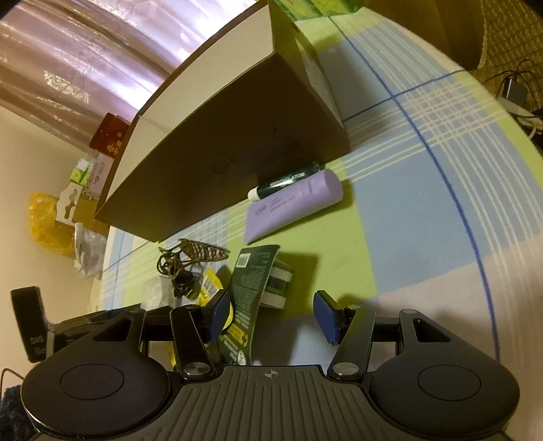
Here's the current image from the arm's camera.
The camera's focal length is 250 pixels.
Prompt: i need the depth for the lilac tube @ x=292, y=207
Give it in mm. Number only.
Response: 209

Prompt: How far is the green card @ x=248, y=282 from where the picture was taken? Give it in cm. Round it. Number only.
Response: 20

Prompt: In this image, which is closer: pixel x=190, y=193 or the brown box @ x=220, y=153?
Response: brown box @ x=220, y=153

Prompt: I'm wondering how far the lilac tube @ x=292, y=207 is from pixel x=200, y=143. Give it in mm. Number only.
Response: 96

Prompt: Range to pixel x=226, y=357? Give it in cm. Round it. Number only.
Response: 20

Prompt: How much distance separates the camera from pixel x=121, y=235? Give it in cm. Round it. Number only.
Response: 54

